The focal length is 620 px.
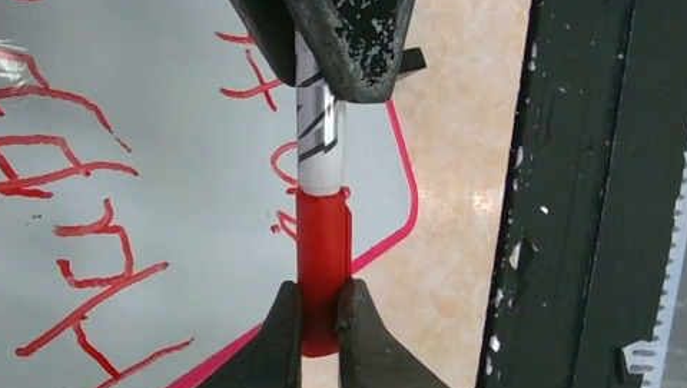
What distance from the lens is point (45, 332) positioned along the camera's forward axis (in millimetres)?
188

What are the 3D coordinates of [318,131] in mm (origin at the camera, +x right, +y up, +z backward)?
(-5, 13, -126)

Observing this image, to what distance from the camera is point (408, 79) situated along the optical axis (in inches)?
15.45

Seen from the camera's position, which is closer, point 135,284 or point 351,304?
point 351,304

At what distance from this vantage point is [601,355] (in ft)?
1.398

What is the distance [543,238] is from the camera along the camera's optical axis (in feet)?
1.362

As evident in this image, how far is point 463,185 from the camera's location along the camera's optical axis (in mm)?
405

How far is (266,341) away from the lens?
0.109 metres

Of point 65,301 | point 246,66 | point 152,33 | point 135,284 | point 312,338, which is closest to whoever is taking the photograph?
point 312,338

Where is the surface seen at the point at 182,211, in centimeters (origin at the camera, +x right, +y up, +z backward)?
(-6.2, -0.7, -23.7)

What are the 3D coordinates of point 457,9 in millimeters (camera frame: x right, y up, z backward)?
(71, 115, -392)

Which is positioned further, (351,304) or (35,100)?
(35,100)

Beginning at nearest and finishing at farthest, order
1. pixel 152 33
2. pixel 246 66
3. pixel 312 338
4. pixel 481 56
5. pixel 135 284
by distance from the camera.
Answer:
pixel 312 338 → pixel 135 284 → pixel 152 33 → pixel 246 66 → pixel 481 56

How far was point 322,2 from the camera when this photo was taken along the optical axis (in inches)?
4.16

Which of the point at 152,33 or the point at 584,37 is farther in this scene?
the point at 584,37

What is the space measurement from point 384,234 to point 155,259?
14.7 cm

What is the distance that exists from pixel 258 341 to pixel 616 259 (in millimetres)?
371

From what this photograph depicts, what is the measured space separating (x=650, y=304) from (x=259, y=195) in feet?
0.992

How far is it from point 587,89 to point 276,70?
33.4cm

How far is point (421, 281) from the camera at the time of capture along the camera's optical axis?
0.408 metres

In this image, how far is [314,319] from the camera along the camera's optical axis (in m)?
0.140

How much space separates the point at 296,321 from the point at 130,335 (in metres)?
0.113
